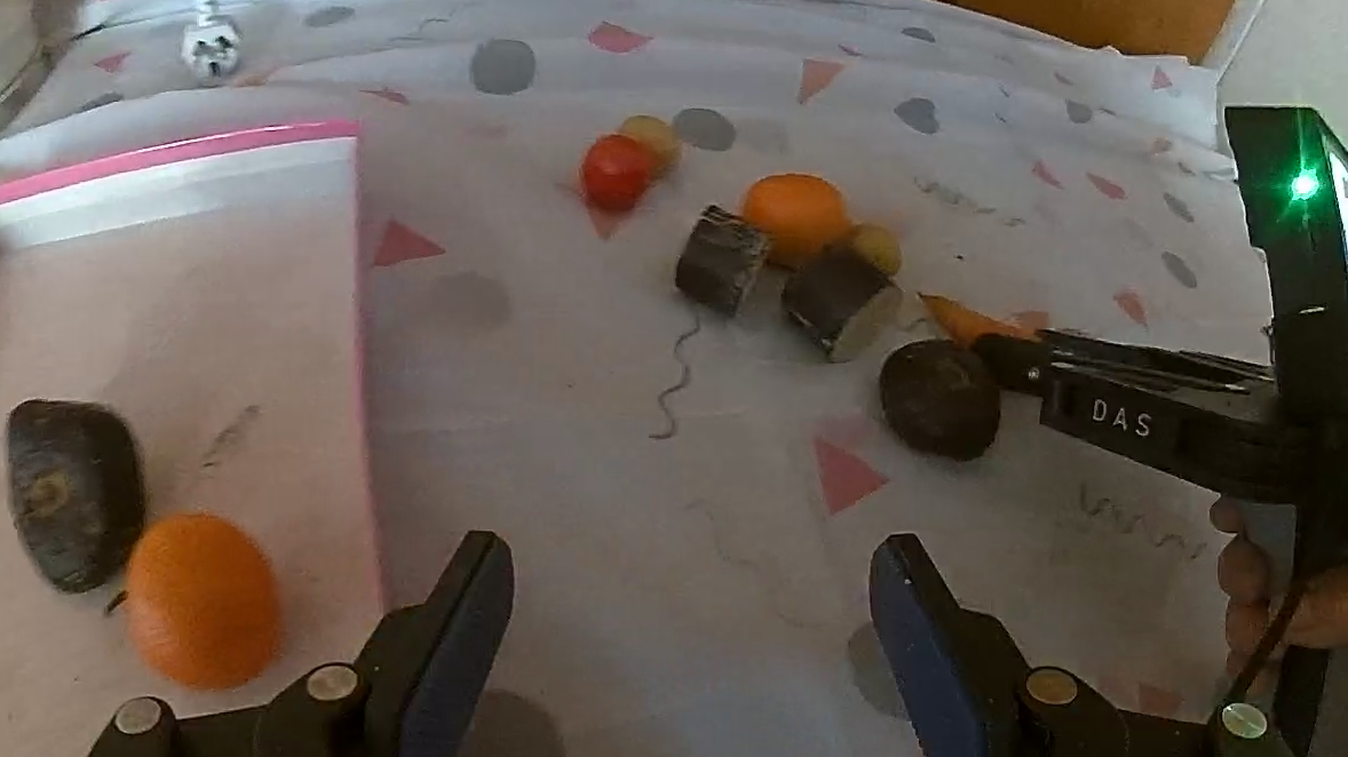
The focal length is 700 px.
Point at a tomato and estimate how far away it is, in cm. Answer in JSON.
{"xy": [615, 170], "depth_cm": 25.5}
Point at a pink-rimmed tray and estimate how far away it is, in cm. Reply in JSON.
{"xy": [182, 285], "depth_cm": 19.1}
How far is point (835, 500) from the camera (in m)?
0.202
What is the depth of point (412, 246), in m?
0.229
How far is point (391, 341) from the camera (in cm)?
20.1
